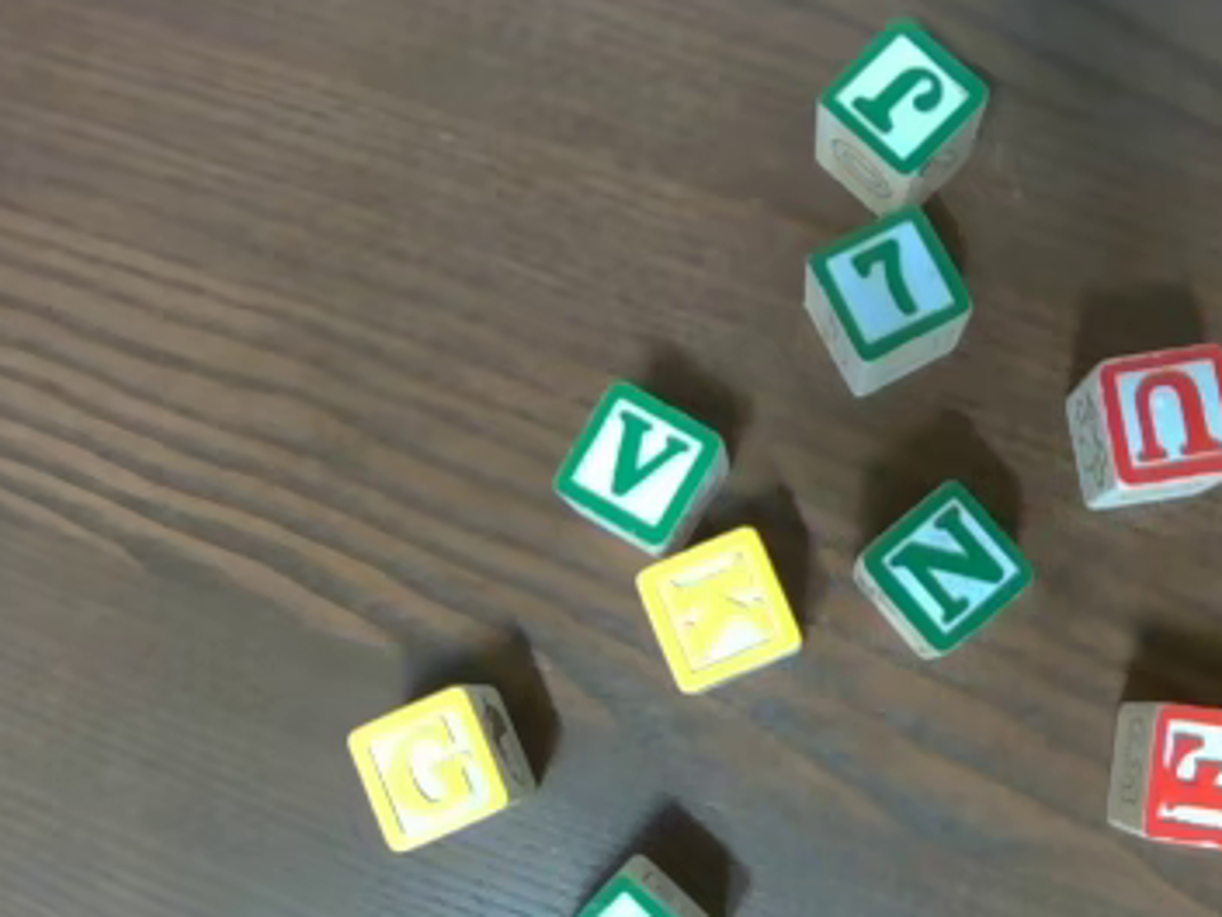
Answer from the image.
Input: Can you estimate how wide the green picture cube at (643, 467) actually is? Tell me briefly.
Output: Best guess: 3.2 centimeters.
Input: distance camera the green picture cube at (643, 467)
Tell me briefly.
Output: 26.1 centimeters.
